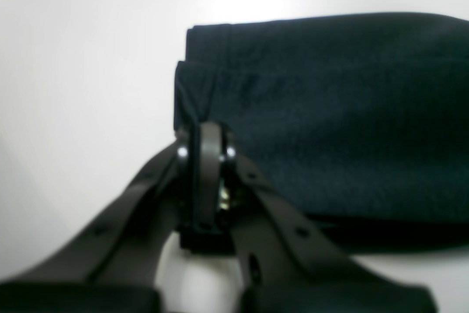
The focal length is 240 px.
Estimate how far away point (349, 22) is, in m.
0.125
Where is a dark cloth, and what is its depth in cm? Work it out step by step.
Position in the image: (339, 92)
Opposite edges: (325, 17), (325, 215)
Span in pixels = 215 - 17 = 198 px
Physical span ≈ 10.6 cm
Depth = focal length × physical span / span in pixels = 240 × 10.6 / 198 = 12.8 cm
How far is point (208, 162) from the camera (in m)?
0.096
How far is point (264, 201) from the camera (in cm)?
7.4
